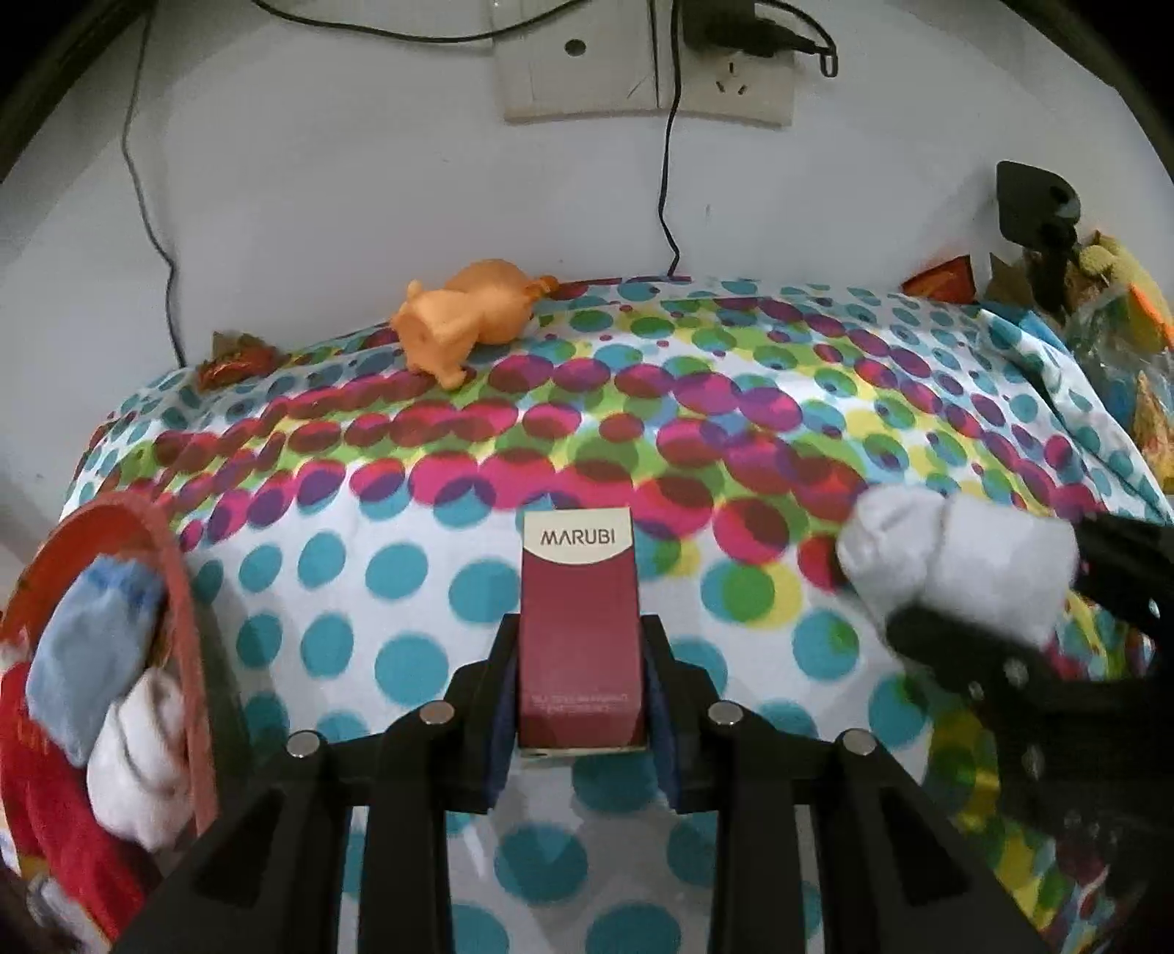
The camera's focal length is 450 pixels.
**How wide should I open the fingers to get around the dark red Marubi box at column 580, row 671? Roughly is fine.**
about 3 cm

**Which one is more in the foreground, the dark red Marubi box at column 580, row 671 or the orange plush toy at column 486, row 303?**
the dark red Marubi box

